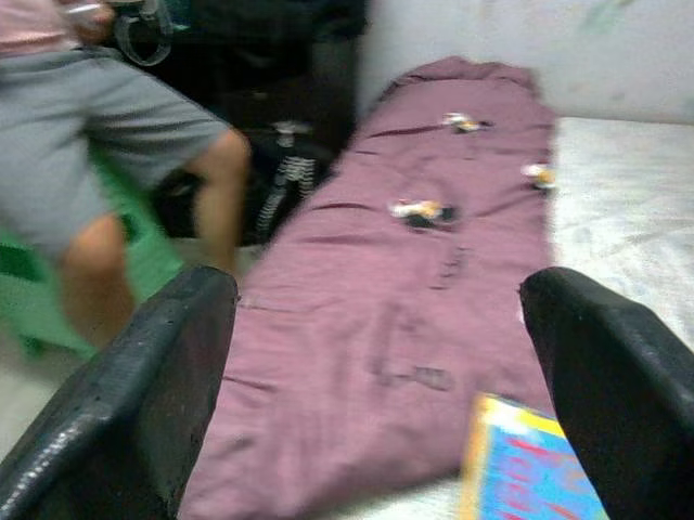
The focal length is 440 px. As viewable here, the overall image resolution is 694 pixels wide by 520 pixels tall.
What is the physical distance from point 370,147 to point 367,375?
734 mm

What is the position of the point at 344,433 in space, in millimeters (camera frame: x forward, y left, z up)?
(395, 2, -158)

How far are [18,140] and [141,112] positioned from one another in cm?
24.9

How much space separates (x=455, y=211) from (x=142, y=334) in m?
0.779

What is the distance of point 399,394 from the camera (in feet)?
1.419

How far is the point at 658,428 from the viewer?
0.201 ft

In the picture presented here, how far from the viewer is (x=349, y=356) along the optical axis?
1.540ft

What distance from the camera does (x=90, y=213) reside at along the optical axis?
70.2 cm

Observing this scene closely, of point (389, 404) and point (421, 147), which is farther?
point (421, 147)

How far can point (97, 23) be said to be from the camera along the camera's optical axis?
891mm

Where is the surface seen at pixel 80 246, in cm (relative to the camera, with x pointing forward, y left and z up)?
(68.1, 40.6, 1.4)

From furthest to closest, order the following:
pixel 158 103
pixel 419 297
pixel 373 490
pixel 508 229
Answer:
pixel 158 103 → pixel 508 229 → pixel 419 297 → pixel 373 490

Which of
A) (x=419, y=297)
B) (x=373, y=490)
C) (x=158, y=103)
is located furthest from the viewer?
(x=158, y=103)

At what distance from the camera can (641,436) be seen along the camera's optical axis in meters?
0.064

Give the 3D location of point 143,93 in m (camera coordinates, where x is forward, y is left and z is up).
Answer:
(0.918, 0.418, 0.335)

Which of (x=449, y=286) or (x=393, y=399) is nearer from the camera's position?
(x=393, y=399)

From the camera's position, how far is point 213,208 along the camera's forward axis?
1034 millimetres

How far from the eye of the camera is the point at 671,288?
65.2 cm

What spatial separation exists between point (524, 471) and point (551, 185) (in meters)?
0.658

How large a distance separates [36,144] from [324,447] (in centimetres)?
68.1

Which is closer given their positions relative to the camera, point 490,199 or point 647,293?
point 647,293

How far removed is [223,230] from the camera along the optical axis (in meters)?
1.063

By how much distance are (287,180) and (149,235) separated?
40.5 centimetres
